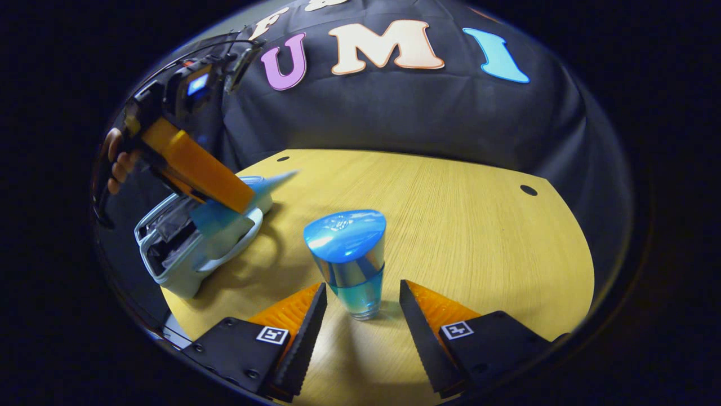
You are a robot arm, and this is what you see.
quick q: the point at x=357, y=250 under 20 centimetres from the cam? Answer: Yes
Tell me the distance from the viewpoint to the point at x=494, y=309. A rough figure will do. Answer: It's roughly 14 centimetres from the lens.
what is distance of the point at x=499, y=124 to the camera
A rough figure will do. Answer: I'd say 38 centimetres.
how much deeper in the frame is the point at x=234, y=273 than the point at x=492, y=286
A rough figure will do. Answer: I'd say 6 centimetres.
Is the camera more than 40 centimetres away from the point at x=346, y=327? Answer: No
